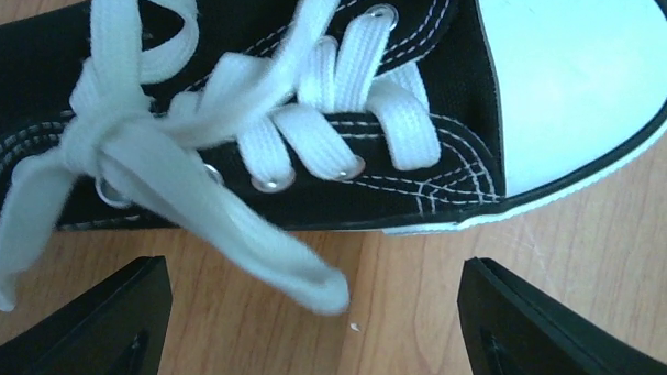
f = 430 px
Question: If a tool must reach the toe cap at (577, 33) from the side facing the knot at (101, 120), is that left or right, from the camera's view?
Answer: Left

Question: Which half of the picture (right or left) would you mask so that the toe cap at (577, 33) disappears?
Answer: Right

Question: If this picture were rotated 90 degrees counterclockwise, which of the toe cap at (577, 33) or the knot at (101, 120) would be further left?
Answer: The toe cap

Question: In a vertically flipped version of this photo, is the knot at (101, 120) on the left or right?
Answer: Left

